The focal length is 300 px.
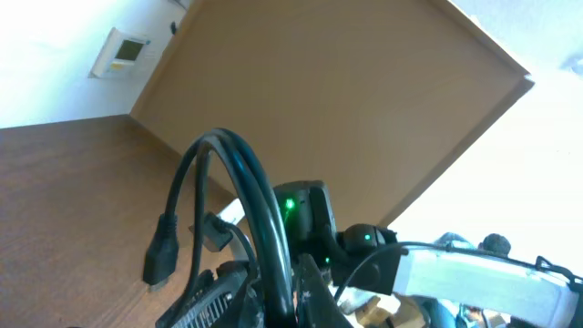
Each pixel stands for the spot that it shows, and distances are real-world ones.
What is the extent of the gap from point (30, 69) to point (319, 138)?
2.182ft

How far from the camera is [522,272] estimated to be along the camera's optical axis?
0.31 meters

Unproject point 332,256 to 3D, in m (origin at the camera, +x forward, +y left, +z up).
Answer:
(0.340, -0.047, -0.105)

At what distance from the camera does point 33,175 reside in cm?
52.8

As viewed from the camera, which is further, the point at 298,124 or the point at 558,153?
the point at 558,153

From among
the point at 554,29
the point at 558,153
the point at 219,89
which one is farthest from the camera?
the point at 558,153

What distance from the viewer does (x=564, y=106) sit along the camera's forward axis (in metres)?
2.29

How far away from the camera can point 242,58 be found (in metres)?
0.86

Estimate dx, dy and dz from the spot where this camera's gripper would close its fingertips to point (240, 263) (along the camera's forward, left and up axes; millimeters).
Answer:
(216, 54, -71)

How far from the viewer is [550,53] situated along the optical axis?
2.22 metres

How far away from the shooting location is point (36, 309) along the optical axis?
1.227 feet

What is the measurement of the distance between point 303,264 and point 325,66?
816 mm

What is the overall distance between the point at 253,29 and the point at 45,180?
2.024ft

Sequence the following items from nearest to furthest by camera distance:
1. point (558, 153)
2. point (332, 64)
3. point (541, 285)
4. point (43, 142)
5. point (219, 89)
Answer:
point (541, 285) → point (43, 142) → point (332, 64) → point (219, 89) → point (558, 153)

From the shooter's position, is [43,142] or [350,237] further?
[43,142]

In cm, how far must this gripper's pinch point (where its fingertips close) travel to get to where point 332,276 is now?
26.3

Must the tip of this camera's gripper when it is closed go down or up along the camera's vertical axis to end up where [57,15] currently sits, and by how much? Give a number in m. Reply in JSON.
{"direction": "up", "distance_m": 0.295}

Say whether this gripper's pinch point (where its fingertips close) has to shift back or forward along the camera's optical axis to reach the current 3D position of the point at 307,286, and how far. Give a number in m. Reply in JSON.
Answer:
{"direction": "back", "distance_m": 0.024}

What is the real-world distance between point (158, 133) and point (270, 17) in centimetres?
50.0

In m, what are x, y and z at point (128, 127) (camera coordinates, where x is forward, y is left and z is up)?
(0.874, 0.485, 0.112)

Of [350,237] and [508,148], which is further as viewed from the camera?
[508,148]

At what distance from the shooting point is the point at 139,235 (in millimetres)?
575

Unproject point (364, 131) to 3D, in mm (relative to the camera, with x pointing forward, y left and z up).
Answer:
(858, -210, 96)

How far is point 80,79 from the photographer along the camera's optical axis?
657 mm

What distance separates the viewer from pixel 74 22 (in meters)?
0.55

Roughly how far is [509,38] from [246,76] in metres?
2.36

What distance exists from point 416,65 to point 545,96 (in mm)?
2237
